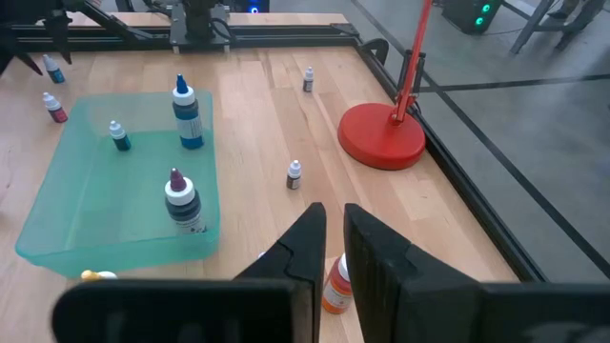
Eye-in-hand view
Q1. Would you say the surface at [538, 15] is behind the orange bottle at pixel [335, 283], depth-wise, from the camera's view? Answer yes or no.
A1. Yes

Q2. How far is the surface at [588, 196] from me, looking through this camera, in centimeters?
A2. 188.2

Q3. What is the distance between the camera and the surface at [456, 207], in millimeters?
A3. 456

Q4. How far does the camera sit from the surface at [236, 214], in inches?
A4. 16.0

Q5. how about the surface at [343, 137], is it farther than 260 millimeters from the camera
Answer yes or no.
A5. Yes

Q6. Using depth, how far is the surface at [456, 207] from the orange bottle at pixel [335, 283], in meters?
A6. 0.252

